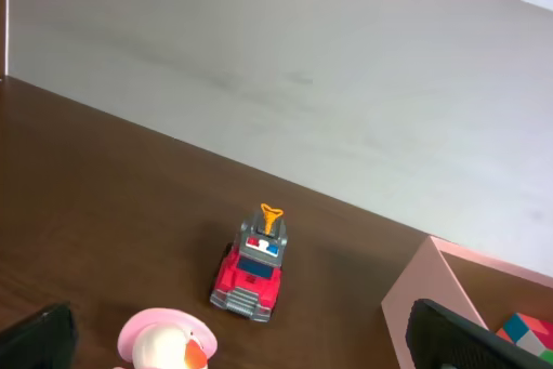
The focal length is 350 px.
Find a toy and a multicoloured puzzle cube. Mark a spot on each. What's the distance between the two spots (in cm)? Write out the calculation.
Toy: pixel (249, 276), depth: about 31.3 cm
Multicoloured puzzle cube: pixel (536, 334), depth: about 35.8 cm
Gap across the image: about 30.4 cm
Depth gap = 35.8 - 31.3 = 4.5 cm
Straight-line distance = sqrt(gap across the image^2 + depth gap^2) = sqrt(30.4^2 + 4.5^2) = 30.7 cm
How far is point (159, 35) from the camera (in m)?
0.576
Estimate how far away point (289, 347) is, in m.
0.316
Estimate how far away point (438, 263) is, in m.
0.336
